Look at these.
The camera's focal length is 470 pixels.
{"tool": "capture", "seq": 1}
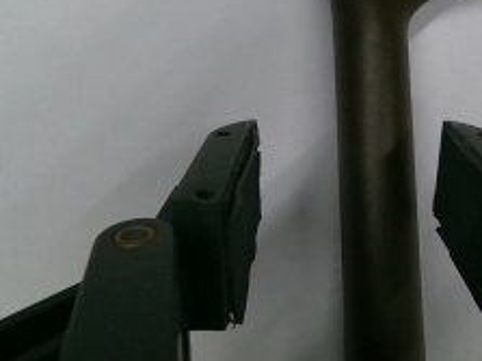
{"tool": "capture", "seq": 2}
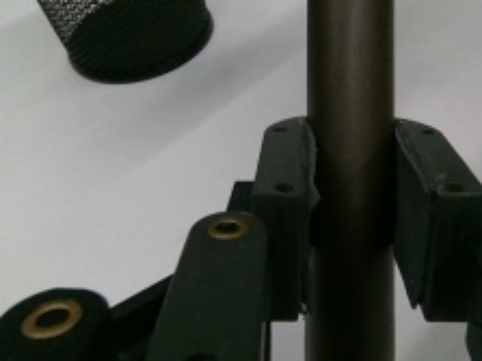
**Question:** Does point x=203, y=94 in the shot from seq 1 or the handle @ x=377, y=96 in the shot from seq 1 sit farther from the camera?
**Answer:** Point x=203, y=94 in the shot from seq 1

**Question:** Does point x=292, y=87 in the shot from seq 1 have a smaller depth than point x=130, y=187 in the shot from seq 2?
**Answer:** Yes

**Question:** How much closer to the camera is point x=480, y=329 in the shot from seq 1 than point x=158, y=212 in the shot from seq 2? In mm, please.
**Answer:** 82 millimeters

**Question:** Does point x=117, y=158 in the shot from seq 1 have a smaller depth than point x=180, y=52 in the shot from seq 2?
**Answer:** Yes

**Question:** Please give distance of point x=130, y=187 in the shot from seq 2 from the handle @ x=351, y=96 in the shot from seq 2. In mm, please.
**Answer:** About 148 millimeters

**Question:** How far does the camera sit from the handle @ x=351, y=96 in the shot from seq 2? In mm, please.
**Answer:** About 81 millimeters

